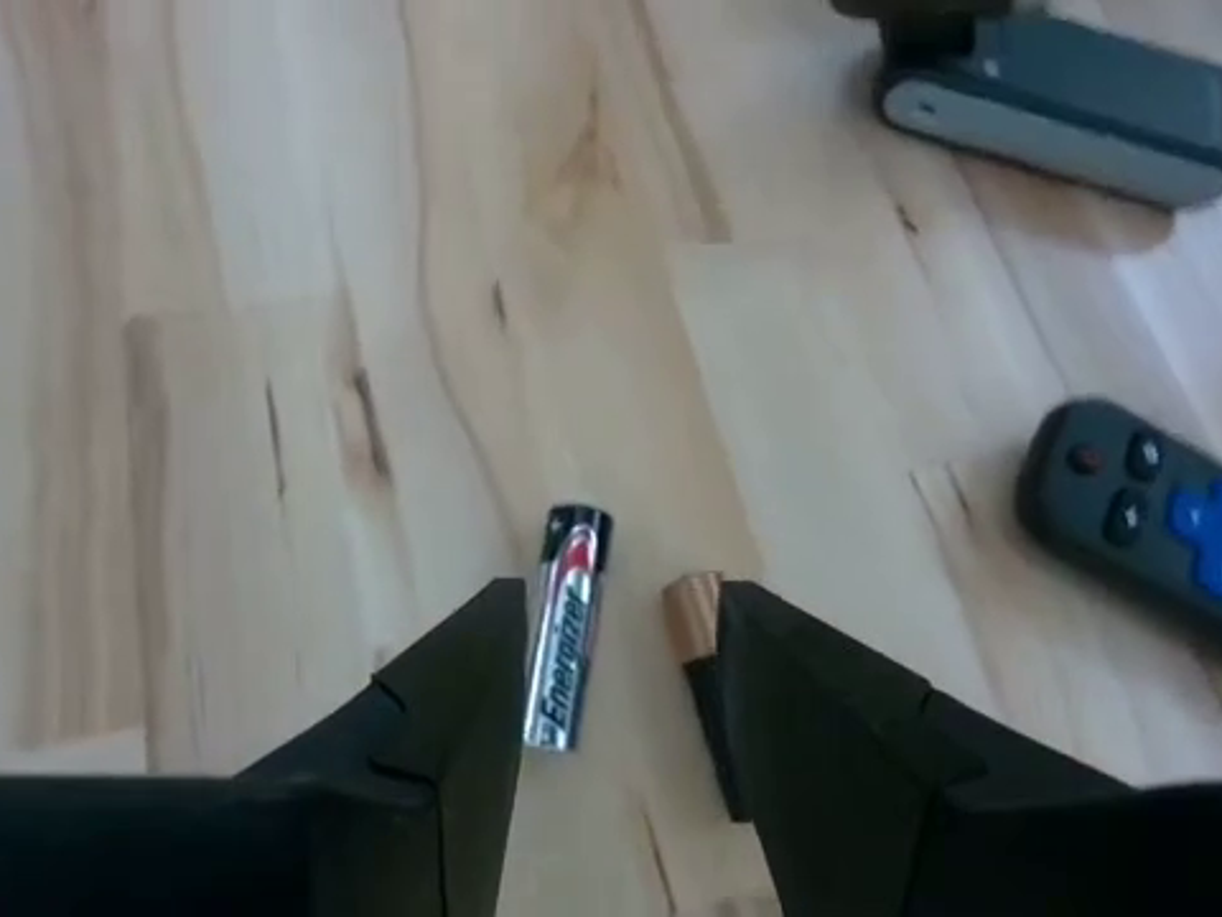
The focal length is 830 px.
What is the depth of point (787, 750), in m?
0.078
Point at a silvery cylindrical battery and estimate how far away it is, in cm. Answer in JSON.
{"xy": [579, 523], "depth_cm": 17.1}
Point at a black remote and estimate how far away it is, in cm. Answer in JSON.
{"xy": [1139, 508], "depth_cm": 17.9}
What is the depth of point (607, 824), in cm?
16.2
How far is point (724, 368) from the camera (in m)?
0.203
